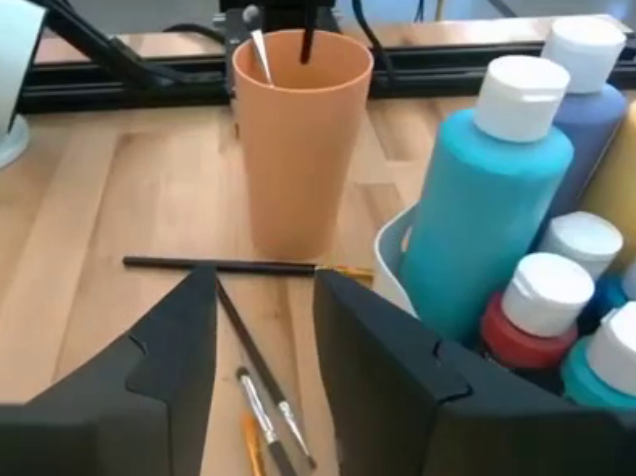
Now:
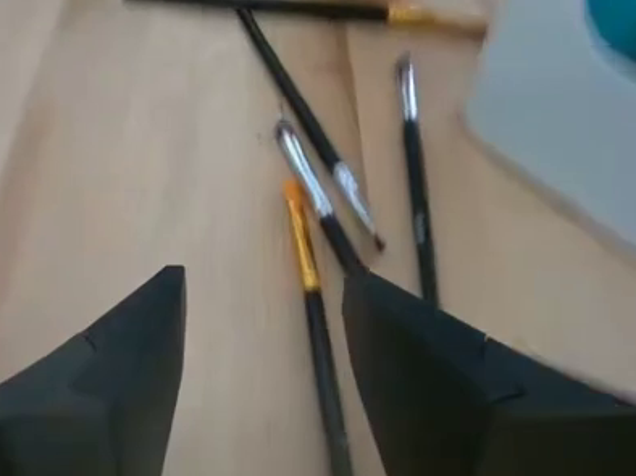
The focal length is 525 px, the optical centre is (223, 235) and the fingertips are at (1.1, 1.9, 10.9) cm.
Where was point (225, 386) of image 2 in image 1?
out of view
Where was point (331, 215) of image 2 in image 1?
[277, 441]
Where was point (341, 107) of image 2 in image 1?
[283, 350]
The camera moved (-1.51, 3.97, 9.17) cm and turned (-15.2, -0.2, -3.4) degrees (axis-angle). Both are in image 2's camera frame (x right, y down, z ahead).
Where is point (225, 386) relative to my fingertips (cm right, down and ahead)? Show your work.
Match in image 1: out of view, so can't triangulate
Estimated depth ~ 15.8 cm
Right of the camera = (x - centre x) * depth / focal length = (225 - 223) * 15.8 / 525 = 0.1 cm
Down from the camera = (y - centre y) * depth / focal length = (386 - 235) * 15.8 / 525 = 4.5 cm
From the fingertips = (right, down, depth) - fingertips = (0.1, 4.5, 15.8) - (1.1, 1.9, 10.9) = (-1.0, 2.6, 4.9) cm
Between the fingers? no
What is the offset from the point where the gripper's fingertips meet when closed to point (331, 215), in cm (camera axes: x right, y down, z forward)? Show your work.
Match in image 1: (277, 441)
Lens distortion: small
Without the rotation = (277, 441) rotated by (15.2, 0.2, 3.4) degrees = (268, 295)
Parallax in y = 295 - 215 = 80 px
Pixels from centre = 295 - 235 = 60 px
Depth = (focal length * move down - pixels from centre * move ahead) / parallax = (525 * 3.97 - 60 * 9.17) / 80 = (2084.25 - 550.2) / 80 = 1534.05 / 80 = 19.2 cm
Right of the camera = (x - centre x) * depth / focal length = (331 - 223) * 19.2 / 525 = 3.9 cm
Down from the camera = (y - centre y) * depth / focal length = (215 - 235) * 19.2 / 525 = -0.7 cm
From the fingertips = (right, down, depth) - fingertips = (3.9, -0.7, 19.2) - (1.1, 1.9, 10.9) = (2.8, -2.6, 8.3) cm
Between the fingers? no
